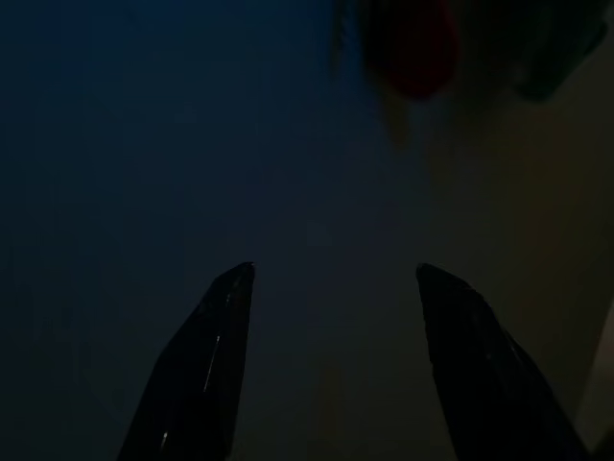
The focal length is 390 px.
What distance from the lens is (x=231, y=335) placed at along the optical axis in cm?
8.4

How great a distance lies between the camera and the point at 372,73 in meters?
0.164

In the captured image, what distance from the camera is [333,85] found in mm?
156

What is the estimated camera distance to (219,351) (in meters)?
0.074

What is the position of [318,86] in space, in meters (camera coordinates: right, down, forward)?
(0.005, -0.058, 0.152)

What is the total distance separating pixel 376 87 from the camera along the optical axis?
0.168m

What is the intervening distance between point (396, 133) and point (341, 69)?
44mm

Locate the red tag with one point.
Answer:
[413,47]

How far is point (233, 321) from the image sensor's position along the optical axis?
86 millimetres

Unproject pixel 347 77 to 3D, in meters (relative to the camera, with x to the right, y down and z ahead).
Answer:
(0.017, -0.064, 0.158)

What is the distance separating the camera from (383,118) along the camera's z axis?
17.5 cm

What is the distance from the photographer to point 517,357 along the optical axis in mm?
71
